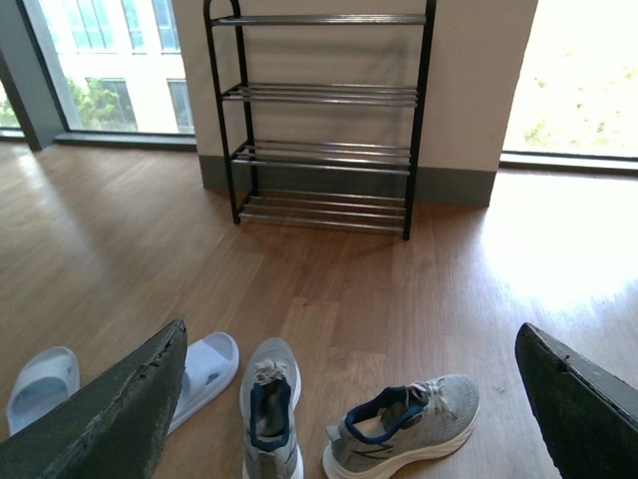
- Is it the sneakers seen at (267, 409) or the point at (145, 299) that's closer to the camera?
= sneakers seen at (267, 409)
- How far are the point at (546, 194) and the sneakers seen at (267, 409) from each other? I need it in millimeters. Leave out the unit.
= 1259
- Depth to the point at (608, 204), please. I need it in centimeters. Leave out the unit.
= 130.0
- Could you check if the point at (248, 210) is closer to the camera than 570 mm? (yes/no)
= No.
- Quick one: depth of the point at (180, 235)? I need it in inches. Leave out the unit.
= 44.9
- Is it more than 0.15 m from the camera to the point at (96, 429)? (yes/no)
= No.
